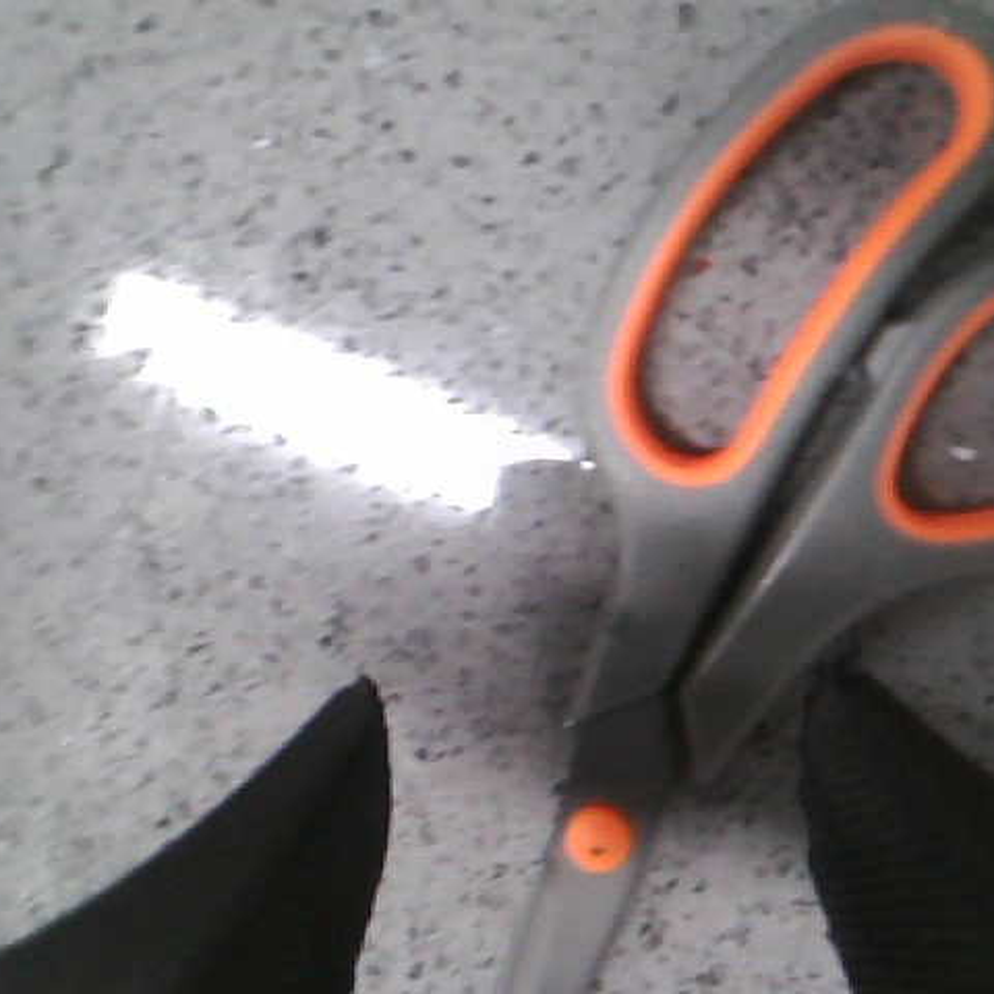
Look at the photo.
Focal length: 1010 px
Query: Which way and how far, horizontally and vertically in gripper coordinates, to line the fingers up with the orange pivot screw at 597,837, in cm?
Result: The gripper should go 0.1 cm to the left and 2.9 cm down.
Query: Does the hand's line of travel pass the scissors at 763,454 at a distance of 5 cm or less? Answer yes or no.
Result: yes
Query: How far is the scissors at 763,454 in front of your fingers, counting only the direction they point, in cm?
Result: About 2.9 cm.
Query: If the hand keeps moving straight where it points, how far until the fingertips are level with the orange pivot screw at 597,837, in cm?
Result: Around 2.0 cm to go.
